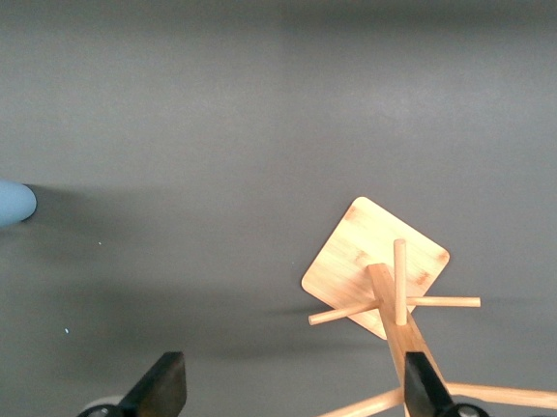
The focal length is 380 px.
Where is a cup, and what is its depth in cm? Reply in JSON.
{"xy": [14, 201], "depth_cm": 51.5}
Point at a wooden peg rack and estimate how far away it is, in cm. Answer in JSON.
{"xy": [387, 280], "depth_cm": 45.3}
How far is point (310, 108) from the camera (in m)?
0.523
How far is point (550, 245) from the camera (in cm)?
53.4
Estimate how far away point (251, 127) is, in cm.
53.0
